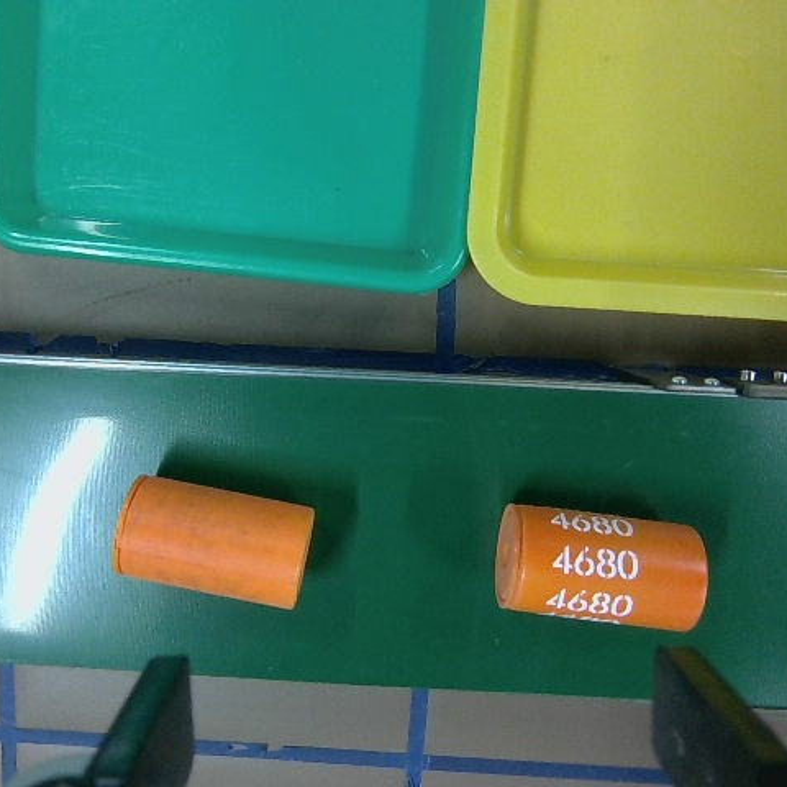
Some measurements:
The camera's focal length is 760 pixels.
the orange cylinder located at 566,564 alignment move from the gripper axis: right: 0.073 m and down: 0.031 m
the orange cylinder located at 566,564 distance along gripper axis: 0.154 m
